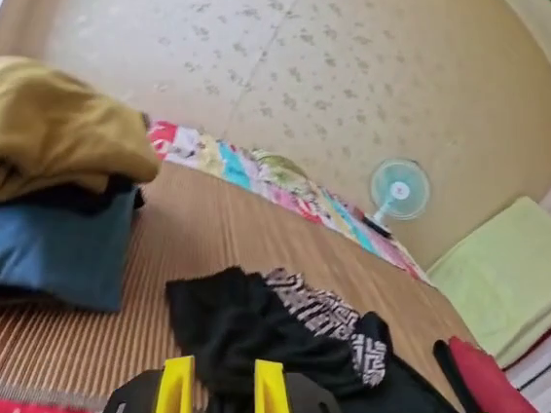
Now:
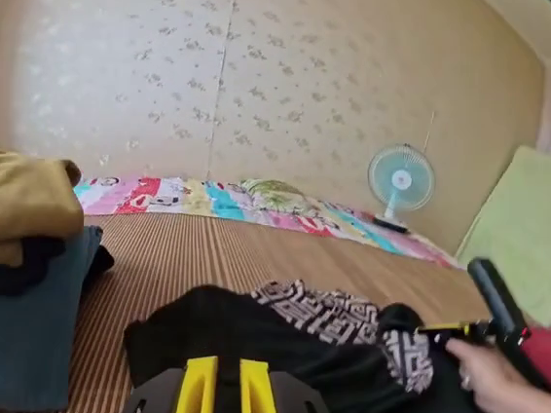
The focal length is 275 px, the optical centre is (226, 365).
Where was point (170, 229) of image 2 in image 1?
[188, 183]
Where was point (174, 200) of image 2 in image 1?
[191, 153]
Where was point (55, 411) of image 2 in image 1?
[109, 312]
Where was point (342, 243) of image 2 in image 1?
[329, 232]
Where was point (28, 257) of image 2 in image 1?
[108, 189]
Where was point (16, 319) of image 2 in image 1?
[89, 234]
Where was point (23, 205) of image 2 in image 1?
[122, 147]
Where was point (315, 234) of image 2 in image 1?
[308, 218]
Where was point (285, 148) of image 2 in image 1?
[303, 131]
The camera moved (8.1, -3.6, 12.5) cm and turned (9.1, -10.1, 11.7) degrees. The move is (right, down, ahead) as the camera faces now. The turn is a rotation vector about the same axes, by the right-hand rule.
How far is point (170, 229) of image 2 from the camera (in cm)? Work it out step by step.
In image 1: (188, 183)
Lens distortion: too large to triangulate
Depth ≈ 72.8 cm
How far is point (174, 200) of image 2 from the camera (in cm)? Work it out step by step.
In image 1: (191, 153)
Lens distortion: too large to triangulate
Depth ≈ 101.1 cm
